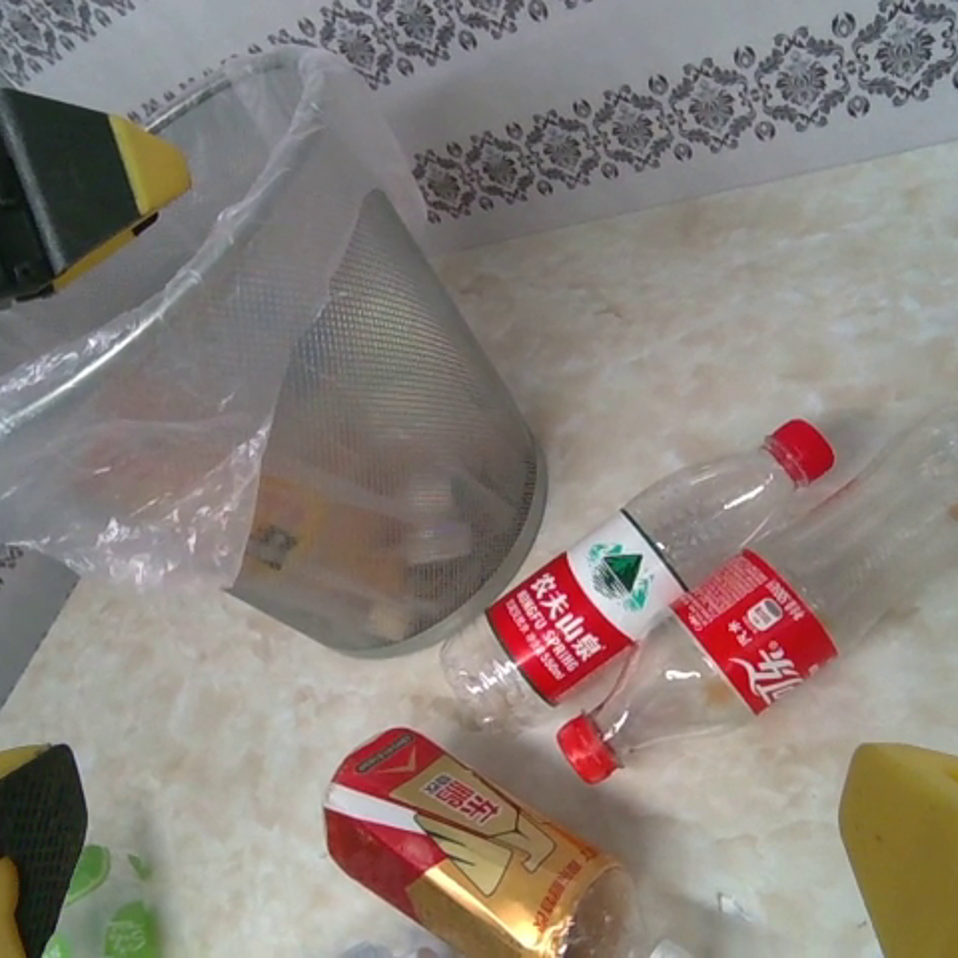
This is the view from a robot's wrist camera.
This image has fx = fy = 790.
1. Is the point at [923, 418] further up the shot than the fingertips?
yes
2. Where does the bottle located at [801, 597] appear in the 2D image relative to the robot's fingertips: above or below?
above
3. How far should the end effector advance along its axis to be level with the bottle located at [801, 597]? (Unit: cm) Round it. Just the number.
21
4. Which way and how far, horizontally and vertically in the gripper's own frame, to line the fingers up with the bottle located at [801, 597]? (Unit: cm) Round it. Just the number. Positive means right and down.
(15, 11)
